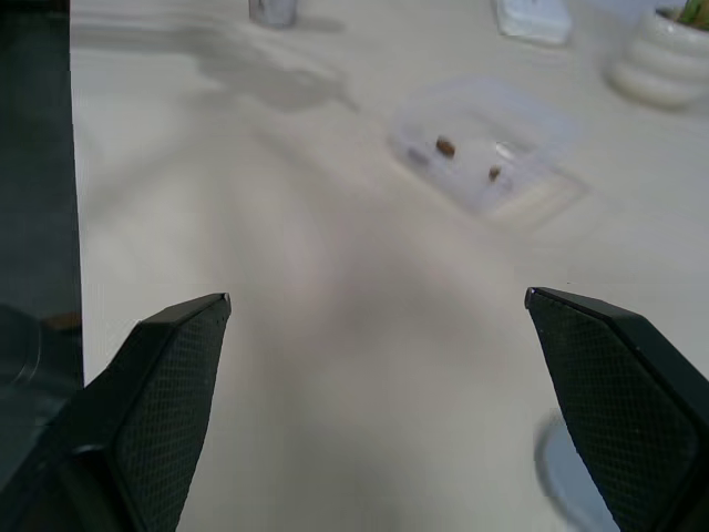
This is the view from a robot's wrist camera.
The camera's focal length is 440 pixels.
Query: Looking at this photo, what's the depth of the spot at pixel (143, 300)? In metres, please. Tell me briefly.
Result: 0.215 m from the camera.
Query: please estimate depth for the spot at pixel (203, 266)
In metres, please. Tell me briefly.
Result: 0.235 m, roughly.
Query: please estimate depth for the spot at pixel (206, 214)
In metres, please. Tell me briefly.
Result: Maybe 0.262 m.
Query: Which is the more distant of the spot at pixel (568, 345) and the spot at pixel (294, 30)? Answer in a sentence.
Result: The spot at pixel (294, 30) is deeper.
